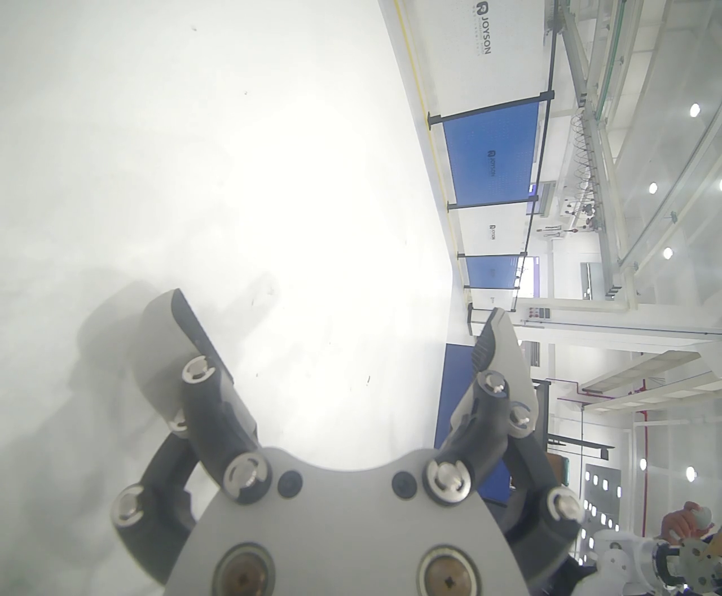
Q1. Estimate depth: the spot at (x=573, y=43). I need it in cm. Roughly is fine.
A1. 448 cm.

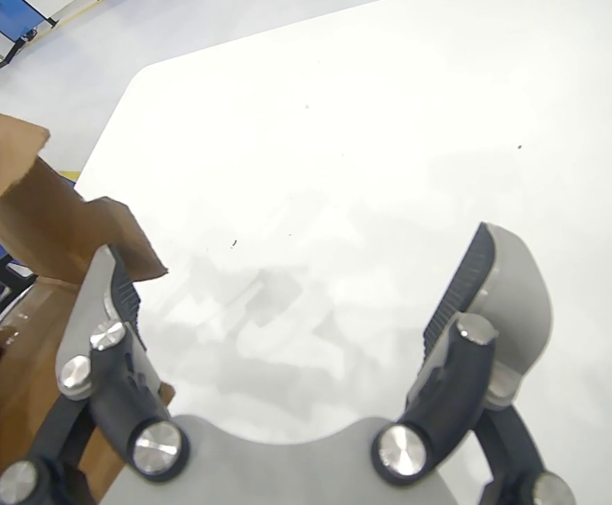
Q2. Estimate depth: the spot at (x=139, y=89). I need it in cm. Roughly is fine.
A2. 68 cm.

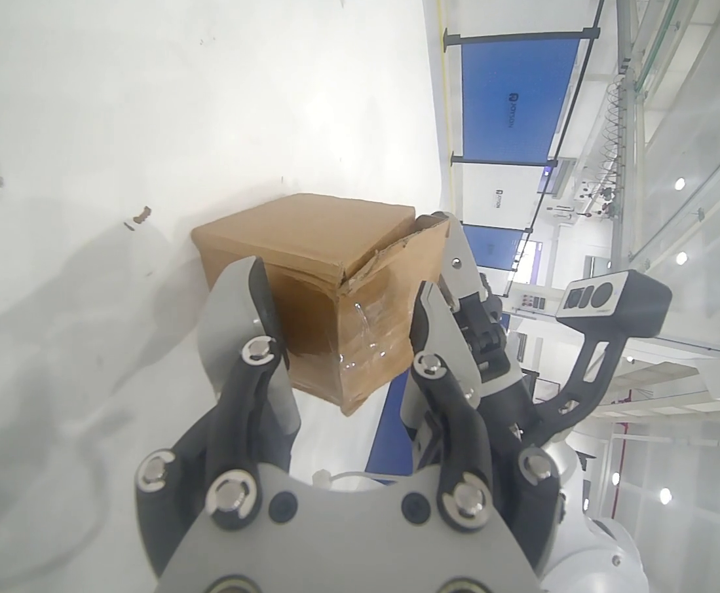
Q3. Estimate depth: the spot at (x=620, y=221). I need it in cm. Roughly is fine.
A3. 584 cm.

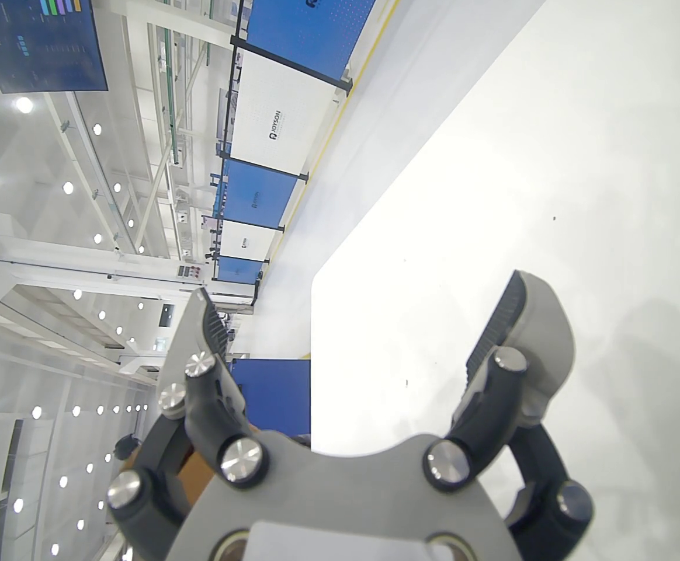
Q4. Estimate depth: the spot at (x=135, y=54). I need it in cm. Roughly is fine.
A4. 335 cm.

